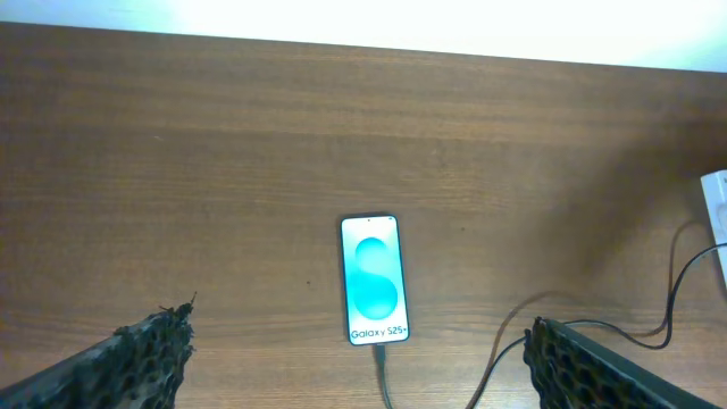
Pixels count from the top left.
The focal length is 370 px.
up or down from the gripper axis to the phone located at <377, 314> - down
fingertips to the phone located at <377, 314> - 379 mm
